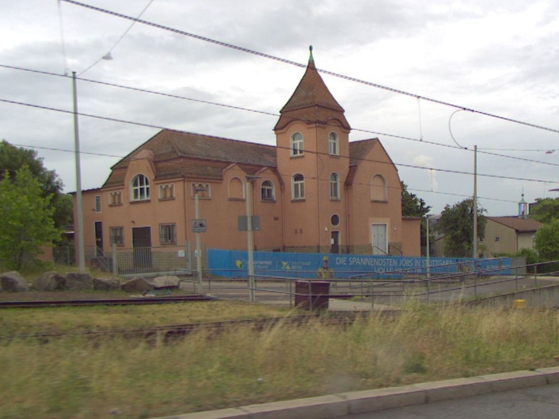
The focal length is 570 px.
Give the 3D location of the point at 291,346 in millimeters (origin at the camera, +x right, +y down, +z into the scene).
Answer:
(158, 1767, 7505)

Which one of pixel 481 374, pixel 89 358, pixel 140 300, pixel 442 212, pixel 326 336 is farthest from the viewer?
pixel 442 212

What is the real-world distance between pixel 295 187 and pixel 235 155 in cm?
600

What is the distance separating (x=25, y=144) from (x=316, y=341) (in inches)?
2035

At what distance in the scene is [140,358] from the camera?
803 cm

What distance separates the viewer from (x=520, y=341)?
9.73 meters

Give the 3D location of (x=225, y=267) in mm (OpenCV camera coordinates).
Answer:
(-3570, 3760, 38036)

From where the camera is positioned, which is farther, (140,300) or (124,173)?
(124,173)

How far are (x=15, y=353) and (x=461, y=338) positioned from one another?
23.3 feet

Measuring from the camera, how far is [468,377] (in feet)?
22.7

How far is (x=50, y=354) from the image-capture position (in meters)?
7.39

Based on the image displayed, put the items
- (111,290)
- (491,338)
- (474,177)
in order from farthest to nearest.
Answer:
(474,177) > (111,290) > (491,338)

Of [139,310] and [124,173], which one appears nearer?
[139,310]

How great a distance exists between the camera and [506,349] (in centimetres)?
885

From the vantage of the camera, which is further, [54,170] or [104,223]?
[54,170]

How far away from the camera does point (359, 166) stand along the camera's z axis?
54.2m

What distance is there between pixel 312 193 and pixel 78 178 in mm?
22042

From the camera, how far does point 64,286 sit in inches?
838

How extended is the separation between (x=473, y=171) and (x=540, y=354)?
4596 centimetres

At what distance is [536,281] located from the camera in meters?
22.1

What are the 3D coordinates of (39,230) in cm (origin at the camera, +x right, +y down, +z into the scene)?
(-1441, 125, 3450)

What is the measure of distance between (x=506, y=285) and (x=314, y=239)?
29669 millimetres

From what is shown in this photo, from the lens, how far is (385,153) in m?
58.0
